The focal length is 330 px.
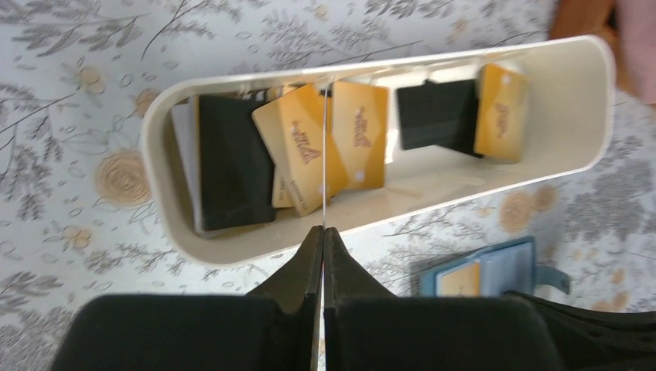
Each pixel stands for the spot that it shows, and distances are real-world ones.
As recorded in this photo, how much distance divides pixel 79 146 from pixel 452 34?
30.8 cm

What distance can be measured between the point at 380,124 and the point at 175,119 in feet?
0.52

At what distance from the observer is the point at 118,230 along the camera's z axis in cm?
23.7

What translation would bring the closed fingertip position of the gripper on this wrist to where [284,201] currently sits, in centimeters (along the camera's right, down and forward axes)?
(-3.0, -1.0, 9.1)

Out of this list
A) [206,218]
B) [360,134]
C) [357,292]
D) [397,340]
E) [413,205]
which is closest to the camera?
[397,340]

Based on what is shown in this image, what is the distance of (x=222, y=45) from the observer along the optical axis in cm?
23.8

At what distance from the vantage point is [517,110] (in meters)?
0.31

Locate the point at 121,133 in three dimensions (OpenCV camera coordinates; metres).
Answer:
(-0.143, -0.039, 0.228)

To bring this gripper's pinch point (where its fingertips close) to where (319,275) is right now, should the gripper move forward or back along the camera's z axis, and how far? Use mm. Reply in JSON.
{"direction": "back", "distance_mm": 59}

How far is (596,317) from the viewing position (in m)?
0.31

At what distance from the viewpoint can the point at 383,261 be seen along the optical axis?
12.34 inches

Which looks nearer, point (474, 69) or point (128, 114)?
point (128, 114)

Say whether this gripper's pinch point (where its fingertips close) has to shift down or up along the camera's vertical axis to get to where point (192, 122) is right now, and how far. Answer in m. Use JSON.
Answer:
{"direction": "up", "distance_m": 0.058}

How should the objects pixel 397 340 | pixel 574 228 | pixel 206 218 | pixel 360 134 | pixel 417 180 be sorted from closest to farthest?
pixel 397 340
pixel 206 218
pixel 360 134
pixel 417 180
pixel 574 228

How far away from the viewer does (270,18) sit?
0.804 feet

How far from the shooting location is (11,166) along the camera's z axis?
0.21 m

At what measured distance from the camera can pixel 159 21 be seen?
224mm

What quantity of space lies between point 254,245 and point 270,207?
39 millimetres

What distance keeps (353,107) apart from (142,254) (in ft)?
0.64

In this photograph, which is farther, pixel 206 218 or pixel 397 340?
pixel 206 218

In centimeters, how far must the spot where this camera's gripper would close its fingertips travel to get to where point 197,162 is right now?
10.0

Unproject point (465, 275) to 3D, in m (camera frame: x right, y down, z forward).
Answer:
(0.135, 0.086, 0.329)

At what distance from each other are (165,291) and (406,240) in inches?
8.32

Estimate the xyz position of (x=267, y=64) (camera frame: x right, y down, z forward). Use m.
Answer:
(-0.047, -0.094, 0.250)

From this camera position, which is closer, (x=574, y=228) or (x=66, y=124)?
(x=66, y=124)

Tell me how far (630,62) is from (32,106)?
47.3 cm

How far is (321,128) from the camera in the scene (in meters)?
0.25
